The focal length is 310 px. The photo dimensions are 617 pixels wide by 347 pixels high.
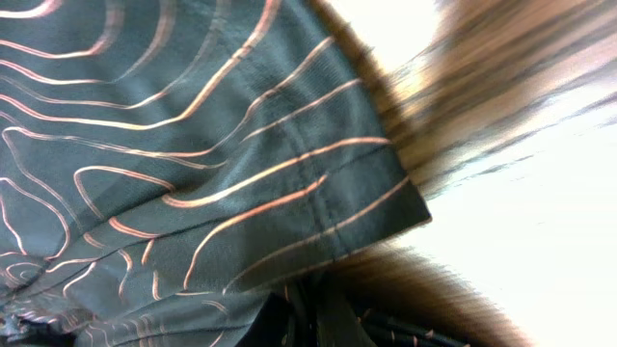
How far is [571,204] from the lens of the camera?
0.067 m

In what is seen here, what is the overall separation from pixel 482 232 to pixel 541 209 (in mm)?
14

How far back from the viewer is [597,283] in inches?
2.95

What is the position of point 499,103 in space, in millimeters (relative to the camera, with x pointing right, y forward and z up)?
(38, 61, 13)

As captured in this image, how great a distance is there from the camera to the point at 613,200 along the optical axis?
6.3cm

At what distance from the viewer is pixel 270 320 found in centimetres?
6.3

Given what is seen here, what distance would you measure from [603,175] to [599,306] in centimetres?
4.0

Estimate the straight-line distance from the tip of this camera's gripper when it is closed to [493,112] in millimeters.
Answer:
68

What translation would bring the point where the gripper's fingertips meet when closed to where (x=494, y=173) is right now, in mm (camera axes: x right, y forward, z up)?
(42, -26, 34)

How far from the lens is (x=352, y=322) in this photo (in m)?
0.062

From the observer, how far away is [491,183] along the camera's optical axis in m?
0.070

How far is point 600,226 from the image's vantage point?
67 millimetres

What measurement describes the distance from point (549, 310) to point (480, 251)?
2.7 cm

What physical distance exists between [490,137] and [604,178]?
0.023 metres

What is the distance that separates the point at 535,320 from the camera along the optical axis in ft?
0.290

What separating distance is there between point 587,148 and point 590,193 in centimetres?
1.1

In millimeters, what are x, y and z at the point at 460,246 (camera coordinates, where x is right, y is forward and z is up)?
(42, 84, -20)

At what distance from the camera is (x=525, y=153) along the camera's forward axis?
6.4 cm

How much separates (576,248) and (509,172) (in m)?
0.026

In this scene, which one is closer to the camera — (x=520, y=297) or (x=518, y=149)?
(x=518, y=149)

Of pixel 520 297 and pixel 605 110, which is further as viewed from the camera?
pixel 520 297

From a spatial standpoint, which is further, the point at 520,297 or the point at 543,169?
the point at 520,297

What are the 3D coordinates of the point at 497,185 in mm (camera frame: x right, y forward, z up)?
(43, 70, -3)
